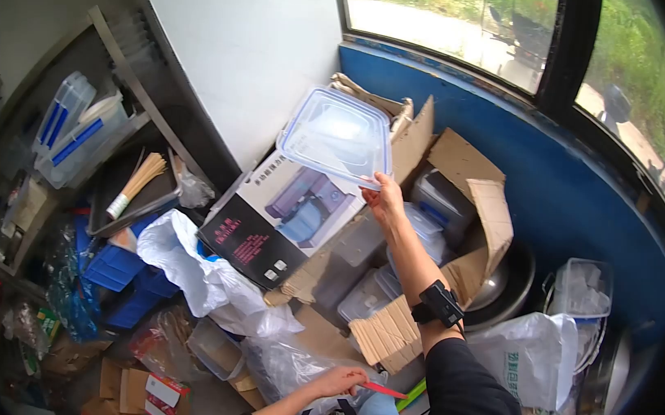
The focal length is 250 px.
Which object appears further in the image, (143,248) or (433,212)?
(433,212)

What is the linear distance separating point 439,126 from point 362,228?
0.523 m

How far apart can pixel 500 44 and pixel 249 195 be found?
2.158 meters

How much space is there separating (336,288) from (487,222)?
746mm

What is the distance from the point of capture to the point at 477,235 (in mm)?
1020

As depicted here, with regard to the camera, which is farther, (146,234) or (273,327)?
(273,327)

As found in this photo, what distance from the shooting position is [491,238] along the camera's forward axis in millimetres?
630

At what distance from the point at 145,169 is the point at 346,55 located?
3.396ft

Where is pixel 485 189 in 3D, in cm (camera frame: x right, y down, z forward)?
(52.0, -4.9, 73.5)

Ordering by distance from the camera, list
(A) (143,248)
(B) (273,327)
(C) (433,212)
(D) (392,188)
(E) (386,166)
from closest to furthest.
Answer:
(D) (392,188) < (E) (386,166) < (A) (143,248) < (B) (273,327) < (C) (433,212)

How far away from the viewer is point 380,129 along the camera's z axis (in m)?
0.692

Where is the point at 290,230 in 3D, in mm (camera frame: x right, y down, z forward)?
(-129, 71, 762)

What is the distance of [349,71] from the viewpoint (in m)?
1.112

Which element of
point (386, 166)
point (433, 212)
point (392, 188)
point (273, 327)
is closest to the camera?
point (392, 188)

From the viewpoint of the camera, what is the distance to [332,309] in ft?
3.781

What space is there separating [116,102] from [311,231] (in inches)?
31.89

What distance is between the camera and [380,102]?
936 millimetres

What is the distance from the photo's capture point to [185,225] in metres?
0.652

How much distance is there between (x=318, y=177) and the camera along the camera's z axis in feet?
2.360

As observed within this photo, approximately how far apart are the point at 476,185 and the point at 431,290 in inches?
22.02

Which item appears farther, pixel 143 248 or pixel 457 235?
pixel 457 235

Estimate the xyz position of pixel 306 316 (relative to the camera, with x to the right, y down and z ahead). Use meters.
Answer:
(-0.115, 0.519, 1.107)

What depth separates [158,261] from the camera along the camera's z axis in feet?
2.107
